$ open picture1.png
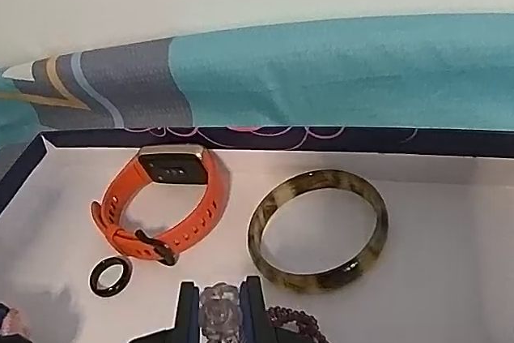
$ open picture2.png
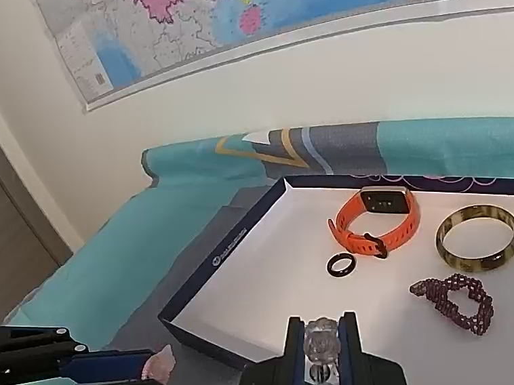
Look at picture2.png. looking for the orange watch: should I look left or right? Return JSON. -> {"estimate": "right"}
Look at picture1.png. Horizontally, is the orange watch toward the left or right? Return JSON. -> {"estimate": "left"}
